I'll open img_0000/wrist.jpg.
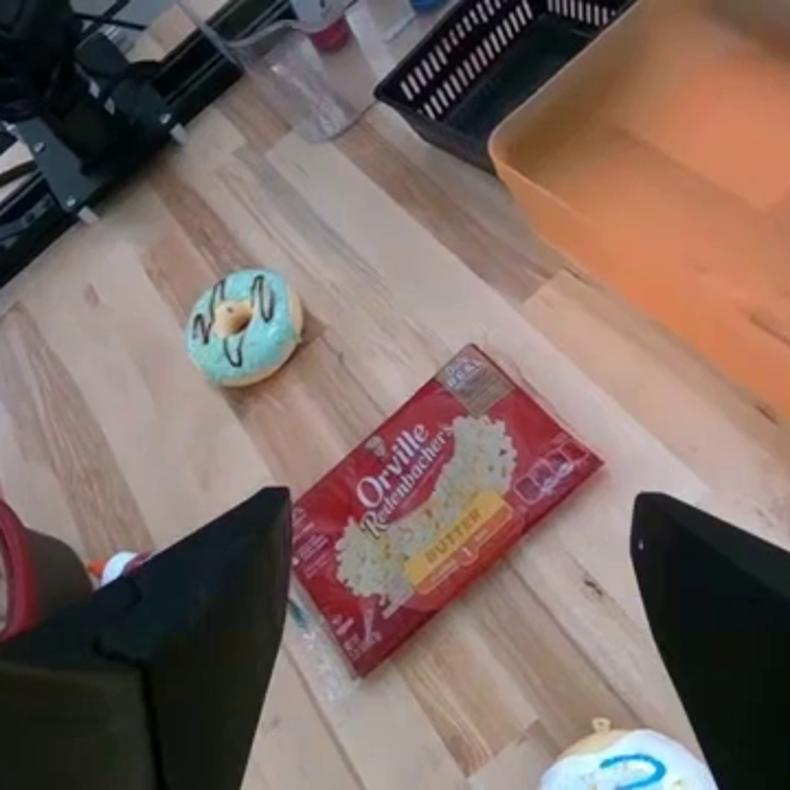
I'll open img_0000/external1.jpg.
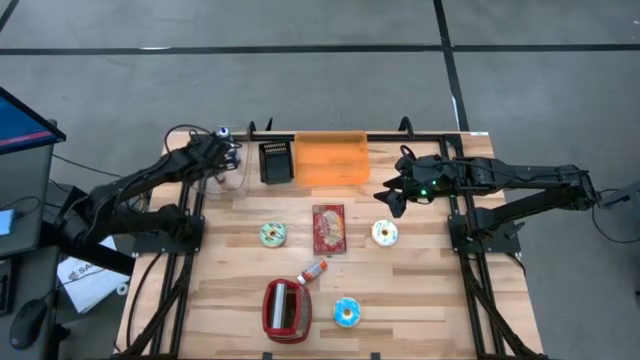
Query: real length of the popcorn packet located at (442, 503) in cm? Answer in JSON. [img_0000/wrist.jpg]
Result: {"answer_cm": 15.8}
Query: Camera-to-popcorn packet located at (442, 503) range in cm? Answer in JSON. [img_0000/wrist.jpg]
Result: {"answer_cm": 37.1}
